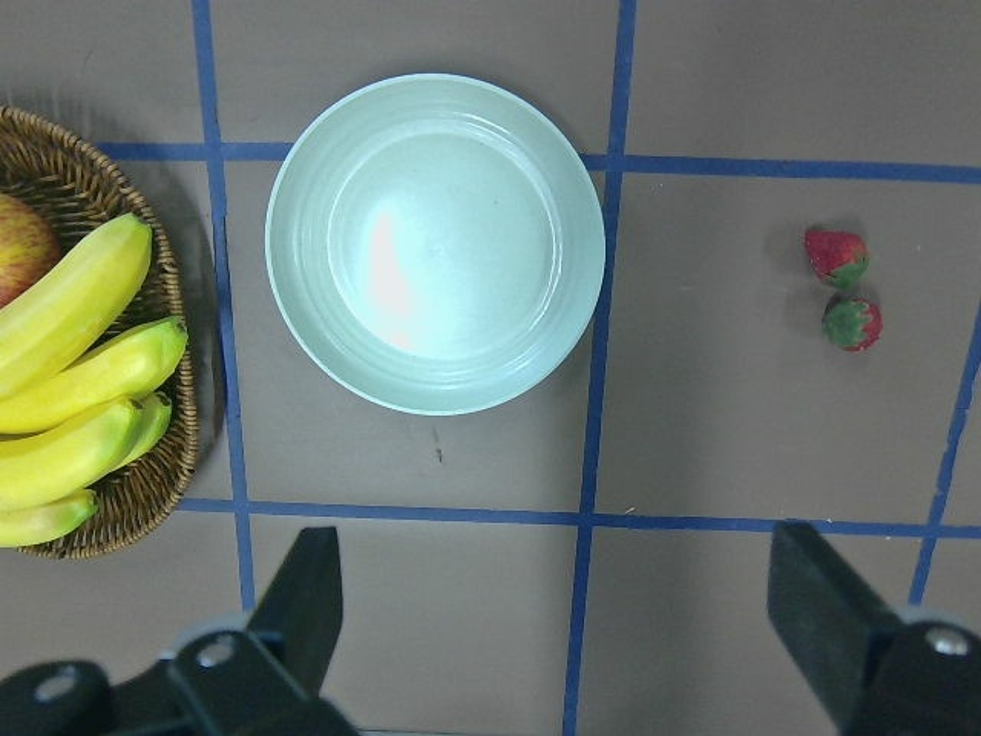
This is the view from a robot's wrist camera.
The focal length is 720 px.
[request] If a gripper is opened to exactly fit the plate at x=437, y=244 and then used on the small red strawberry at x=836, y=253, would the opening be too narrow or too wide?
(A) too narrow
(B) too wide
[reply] (B) too wide
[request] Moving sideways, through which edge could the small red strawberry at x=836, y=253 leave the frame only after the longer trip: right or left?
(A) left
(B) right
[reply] (A) left
